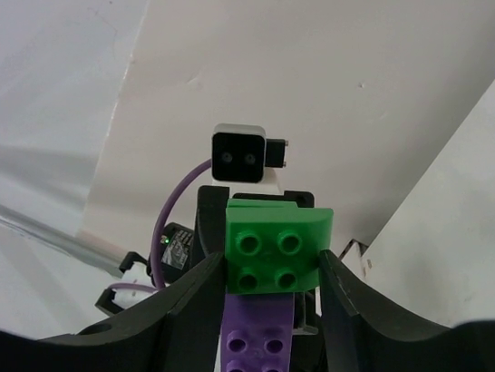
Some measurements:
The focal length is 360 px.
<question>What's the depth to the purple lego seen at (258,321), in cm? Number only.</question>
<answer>15.1</answer>
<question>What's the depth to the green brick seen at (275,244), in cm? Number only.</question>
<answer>13.8</answer>
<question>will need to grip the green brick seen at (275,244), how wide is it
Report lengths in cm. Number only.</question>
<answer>3.9</answer>
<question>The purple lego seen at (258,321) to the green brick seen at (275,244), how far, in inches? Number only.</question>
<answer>1.5</answer>
